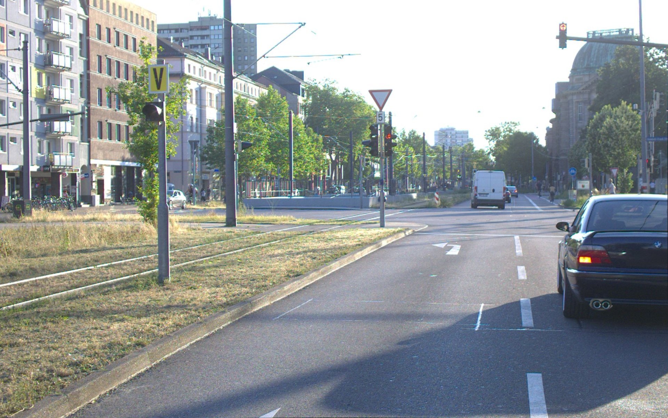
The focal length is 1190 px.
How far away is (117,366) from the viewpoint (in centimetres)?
907

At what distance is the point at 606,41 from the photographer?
38671 mm

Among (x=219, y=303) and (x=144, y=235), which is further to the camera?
(x=144, y=235)

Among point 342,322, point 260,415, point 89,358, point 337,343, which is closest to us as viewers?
point 260,415

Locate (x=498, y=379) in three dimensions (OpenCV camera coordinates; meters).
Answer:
(1.32, 1.37, 9.41)

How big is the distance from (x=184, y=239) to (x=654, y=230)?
20.8m

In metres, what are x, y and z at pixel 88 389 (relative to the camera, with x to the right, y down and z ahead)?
(-1.64, 1.24, 8.04)

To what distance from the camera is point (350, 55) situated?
40606mm

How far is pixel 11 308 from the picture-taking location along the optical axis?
1437 centimetres

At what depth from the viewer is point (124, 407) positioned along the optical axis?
8.08 meters

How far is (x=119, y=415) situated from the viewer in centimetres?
781

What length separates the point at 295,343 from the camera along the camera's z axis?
11.3 m

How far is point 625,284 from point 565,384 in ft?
10.1

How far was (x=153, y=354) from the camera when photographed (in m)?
9.72

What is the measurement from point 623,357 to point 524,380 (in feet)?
5.55

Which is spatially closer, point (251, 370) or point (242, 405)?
point (242, 405)

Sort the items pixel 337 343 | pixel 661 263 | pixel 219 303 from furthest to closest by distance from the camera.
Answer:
pixel 219 303 > pixel 661 263 > pixel 337 343

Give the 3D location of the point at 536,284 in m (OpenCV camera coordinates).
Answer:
(3.08, 1.19, 17.92)

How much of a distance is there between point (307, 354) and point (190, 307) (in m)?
3.25

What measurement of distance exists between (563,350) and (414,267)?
994 cm

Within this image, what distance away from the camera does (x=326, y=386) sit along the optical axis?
8938 millimetres

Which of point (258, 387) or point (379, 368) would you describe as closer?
point (258, 387)

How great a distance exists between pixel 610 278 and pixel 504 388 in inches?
138
